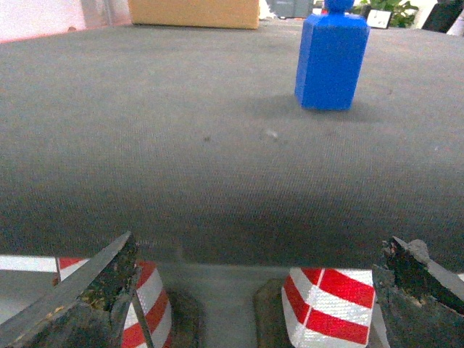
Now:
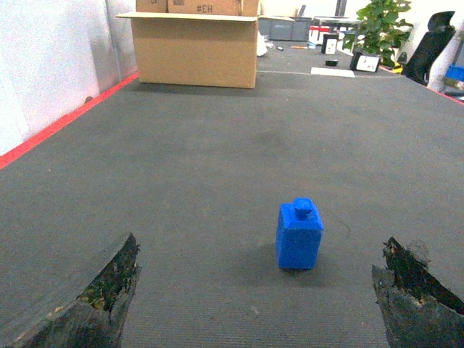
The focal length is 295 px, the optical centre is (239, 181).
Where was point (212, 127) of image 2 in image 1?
[210, 42]
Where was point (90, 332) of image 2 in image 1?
on the gripper
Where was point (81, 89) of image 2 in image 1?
[63, 12]
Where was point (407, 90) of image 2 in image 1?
[424, 36]
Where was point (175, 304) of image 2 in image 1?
[153, 127]
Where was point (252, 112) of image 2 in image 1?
[256, 37]
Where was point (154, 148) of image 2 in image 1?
[142, 48]
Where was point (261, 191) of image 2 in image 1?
[271, 69]
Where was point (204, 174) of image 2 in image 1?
[200, 60]
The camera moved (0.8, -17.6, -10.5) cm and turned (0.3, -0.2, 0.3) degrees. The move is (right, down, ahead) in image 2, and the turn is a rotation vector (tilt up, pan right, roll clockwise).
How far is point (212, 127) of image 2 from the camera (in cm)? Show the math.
Same point in image 1: (210, 42)
Lens distortion: small
Without the rotation = (210, 42) rotated by (-0.3, 0.2, -0.3) degrees = (210, 44)
Parallax in y = 44 - 127 = -83 px
Pixels from centre = 44 - 181 = -137 px
Depth = (focal length * move down - pixels from centre * move ahead) / parallax = (295 * (-17.6) - (-137) * (-10.5)) / (-83) = (-5192 - 1438.5) / (-83) = -6630.5 / (-83) = 79.9 cm
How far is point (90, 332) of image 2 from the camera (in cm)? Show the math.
Same point in image 1: it moves with the camera, so can't triangulate
Estimated depth: about 6.8 cm
